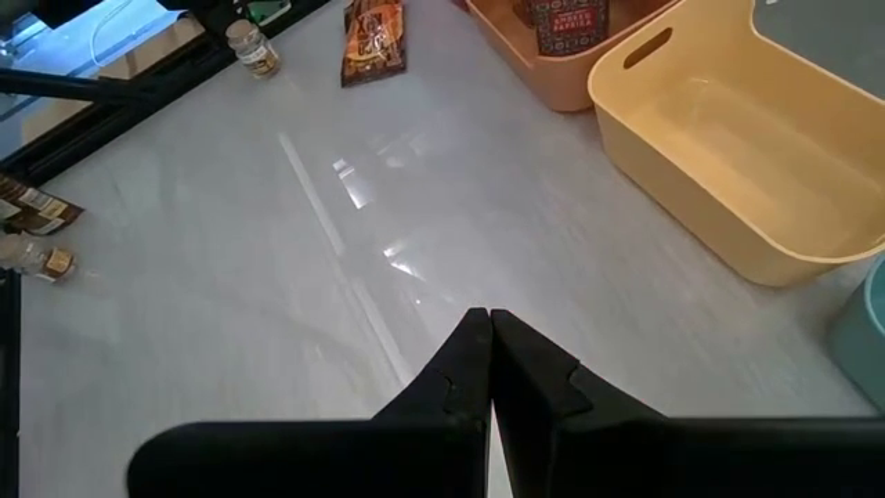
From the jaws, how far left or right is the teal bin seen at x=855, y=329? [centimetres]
Close to 20.7 cm to the right.

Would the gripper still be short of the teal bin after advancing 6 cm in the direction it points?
Yes.

